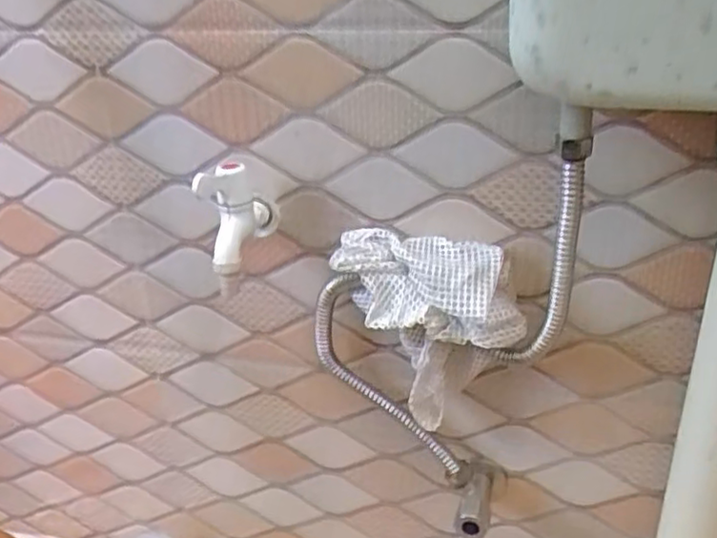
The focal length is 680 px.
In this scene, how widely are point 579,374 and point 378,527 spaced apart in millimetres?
276

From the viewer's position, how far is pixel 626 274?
20.32 inches

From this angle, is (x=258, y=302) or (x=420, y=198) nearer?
(x=420, y=198)

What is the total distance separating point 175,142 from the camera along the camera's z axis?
58.3 centimetres

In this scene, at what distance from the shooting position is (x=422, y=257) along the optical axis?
20.33 inches

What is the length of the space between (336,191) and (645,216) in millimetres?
241

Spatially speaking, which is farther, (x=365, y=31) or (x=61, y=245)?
(x=61, y=245)

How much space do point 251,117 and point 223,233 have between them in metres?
0.10

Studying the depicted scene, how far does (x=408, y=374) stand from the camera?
60.7cm

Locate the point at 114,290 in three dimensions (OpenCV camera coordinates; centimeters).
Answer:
(-23.6, 2.1, 66.5)

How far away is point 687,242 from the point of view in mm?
495

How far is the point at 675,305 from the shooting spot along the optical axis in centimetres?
51.7

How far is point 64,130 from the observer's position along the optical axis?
61.0cm

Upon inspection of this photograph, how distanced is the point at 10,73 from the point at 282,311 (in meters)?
0.32

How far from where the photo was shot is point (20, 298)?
2.321 ft

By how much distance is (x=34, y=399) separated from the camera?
76.1 cm

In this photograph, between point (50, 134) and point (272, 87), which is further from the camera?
point (50, 134)

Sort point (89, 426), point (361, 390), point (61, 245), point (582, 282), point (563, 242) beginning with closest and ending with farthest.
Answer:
point (563, 242), point (582, 282), point (361, 390), point (61, 245), point (89, 426)

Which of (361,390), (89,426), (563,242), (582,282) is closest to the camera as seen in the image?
(563,242)

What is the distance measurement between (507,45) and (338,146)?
0.496 feet

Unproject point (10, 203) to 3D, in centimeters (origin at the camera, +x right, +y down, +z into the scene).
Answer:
(-33.1, -6.2, 66.0)

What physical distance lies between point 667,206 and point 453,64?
0.19 meters

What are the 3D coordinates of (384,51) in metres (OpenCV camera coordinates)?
(0.020, -0.161, 0.500)
